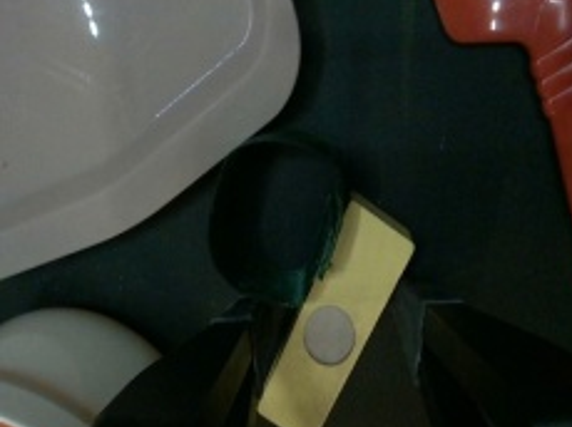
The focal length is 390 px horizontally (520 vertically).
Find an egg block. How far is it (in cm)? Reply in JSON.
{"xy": [341, 314], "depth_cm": 14.1}
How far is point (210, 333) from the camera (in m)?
0.104
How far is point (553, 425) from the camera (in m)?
0.071
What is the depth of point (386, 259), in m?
0.135
